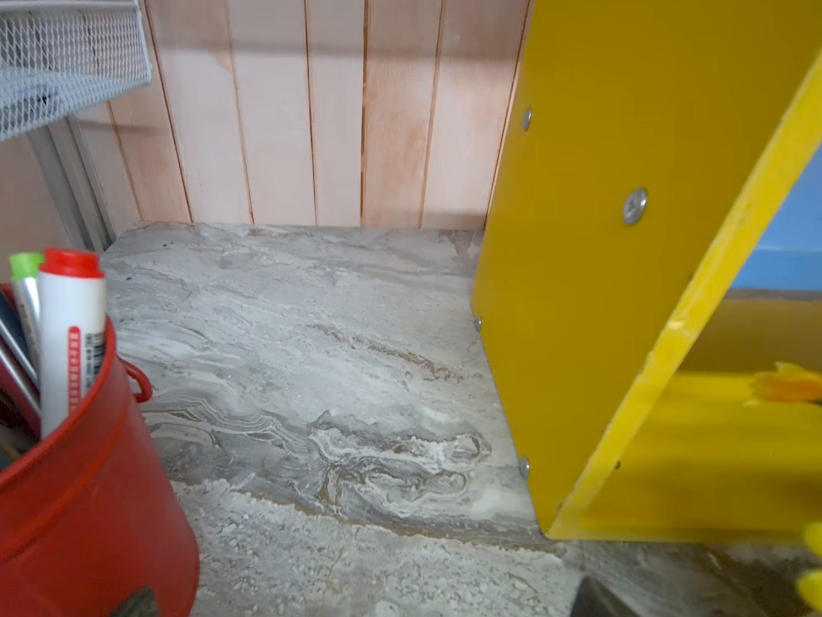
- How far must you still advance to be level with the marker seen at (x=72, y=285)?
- 1.8 in
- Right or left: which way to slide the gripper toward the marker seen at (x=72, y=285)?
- left
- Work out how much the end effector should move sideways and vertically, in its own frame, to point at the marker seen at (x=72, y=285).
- left by 3.1 in / up by 2.2 in
